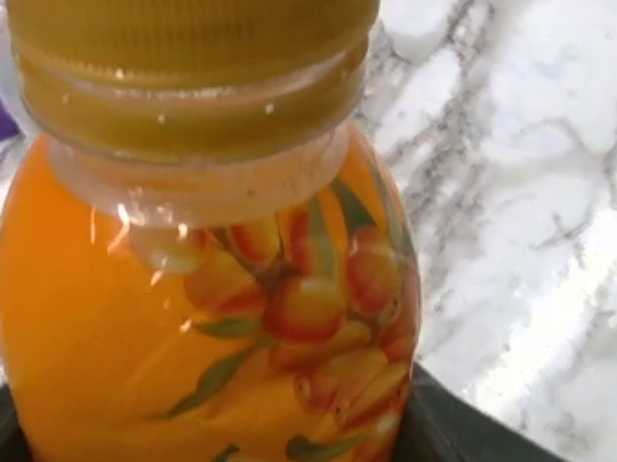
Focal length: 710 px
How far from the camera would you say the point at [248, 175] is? Approximately 0.074 meters.
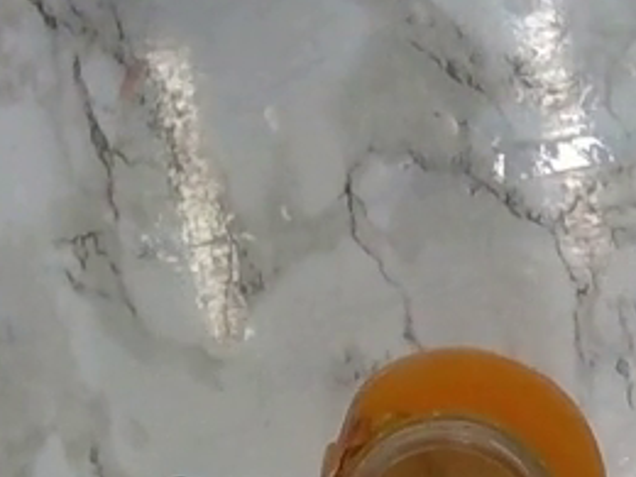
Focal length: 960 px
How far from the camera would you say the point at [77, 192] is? Approximately 0.293 meters.
